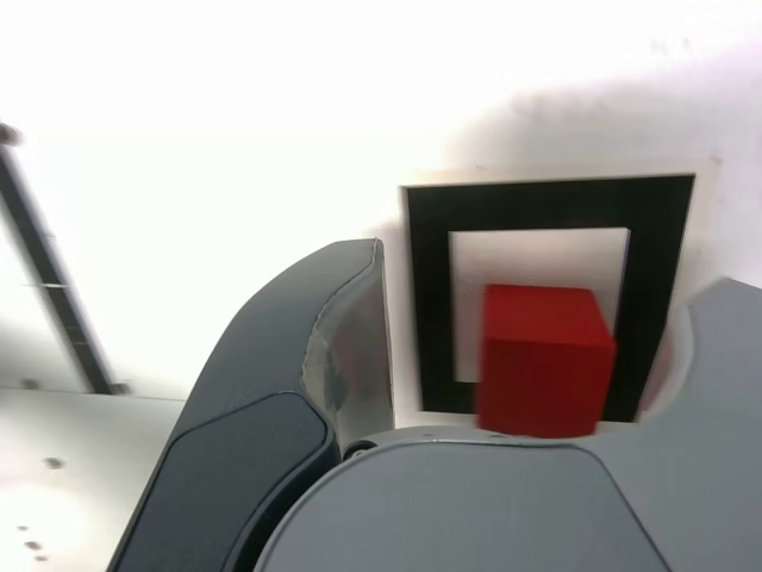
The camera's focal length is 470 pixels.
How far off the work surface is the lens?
168 millimeters
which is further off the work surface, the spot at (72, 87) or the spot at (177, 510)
the spot at (177, 510)
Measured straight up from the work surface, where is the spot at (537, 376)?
38 millimeters
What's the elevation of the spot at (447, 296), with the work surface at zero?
0 millimeters
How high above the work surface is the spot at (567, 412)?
38 millimeters
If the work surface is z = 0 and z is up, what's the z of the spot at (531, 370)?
38 millimeters
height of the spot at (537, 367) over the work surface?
38 millimeters
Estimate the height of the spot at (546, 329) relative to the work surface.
29 millimeters
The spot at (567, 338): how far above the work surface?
34 millimeters
